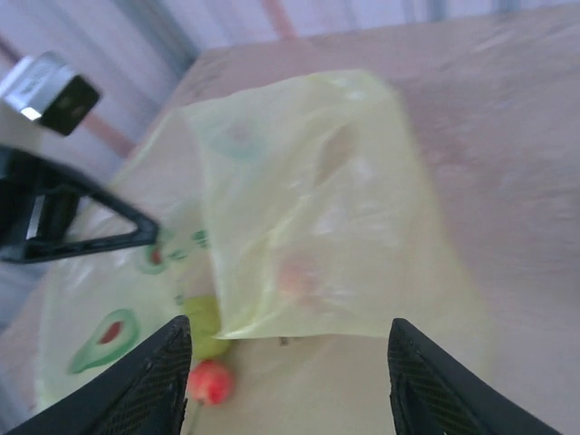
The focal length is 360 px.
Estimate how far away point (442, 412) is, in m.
0.07
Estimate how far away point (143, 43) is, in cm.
74.2
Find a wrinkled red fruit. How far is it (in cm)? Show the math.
Position in the image: (210, 381)
Opposite edges: (195, 368), (226, 399)
Size in the image = √((226 − 195)² + (399 − 368)²) = 44 px
Physical size ≈ 4.2 cm
Distance from the camera = focal length × physical size / size in the image = 360 × 4.2 / 44 = 34.4 cm
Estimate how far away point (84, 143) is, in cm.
69.7
